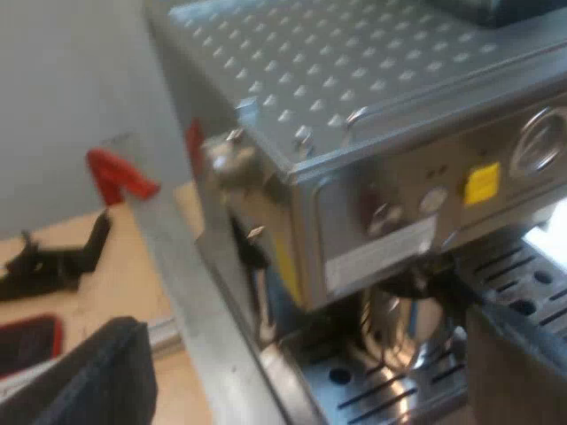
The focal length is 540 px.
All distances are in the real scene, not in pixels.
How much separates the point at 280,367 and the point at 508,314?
15.02 inches

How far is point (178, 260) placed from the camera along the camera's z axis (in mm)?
578

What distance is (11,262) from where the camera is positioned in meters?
0.625

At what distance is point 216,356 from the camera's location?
48.5cm

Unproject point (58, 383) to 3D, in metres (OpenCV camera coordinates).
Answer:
(-0.038, 0.026, 0.088)

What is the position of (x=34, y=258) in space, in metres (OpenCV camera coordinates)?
(-0.301, 0.038, 0.634)

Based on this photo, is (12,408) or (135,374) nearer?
(12,408)

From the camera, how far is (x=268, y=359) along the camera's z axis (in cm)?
47.7

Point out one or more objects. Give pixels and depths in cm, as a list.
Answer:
- mug (398, 323): 42.4 cm

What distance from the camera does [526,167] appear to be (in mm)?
304

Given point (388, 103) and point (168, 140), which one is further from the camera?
point (168, 140)

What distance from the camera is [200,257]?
0.578 metres

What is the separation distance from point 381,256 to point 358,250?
0.064ft

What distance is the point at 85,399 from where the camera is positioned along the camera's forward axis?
8.8cm

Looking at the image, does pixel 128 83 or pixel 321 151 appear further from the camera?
pixel 128 83

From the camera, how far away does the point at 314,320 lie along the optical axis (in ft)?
1.612

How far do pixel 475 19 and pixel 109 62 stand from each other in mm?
470

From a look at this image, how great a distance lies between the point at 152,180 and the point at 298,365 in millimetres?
326
